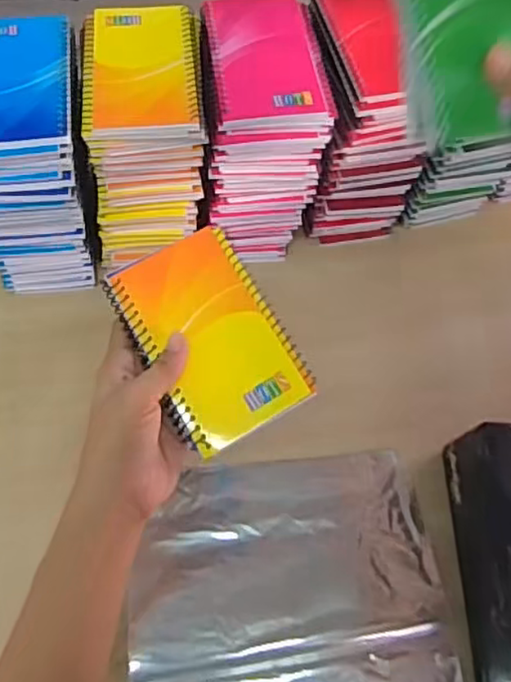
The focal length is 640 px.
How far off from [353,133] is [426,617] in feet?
1.328

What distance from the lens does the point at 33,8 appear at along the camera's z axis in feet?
6.676

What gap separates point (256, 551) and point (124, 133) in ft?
1.224

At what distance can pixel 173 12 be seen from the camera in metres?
0.493

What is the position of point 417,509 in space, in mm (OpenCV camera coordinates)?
(140, 141, 646)

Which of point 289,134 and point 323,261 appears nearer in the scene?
point 289,134

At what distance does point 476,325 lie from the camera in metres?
0.768

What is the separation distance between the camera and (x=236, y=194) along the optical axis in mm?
563

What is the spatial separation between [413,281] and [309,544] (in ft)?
1.080

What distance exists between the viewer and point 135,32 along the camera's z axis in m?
0.485

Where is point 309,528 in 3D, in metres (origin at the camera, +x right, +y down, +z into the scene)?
(0.043, 0.154, 0.621)

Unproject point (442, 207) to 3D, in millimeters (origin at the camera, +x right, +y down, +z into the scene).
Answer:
(205, -152, 719)

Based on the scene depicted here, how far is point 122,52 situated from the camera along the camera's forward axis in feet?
1.562

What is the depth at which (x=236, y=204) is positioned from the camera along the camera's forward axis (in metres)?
0.579

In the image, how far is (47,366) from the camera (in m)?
0.653

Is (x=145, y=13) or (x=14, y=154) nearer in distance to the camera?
(x=14, y=154)

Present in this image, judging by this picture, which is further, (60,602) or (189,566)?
(189,566)

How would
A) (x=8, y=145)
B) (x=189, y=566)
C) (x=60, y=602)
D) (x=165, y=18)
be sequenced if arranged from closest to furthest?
(x=60, y=602) → (x=8, y=145) → (x=165, y=18) → (x=189, y=566)

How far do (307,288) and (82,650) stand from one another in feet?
1.713

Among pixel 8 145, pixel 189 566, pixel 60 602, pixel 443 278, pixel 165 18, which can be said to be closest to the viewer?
pixel 60 602

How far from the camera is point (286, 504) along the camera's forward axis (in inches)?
24.99

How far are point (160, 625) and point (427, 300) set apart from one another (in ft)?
1.458

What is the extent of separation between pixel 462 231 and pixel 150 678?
52.7cm
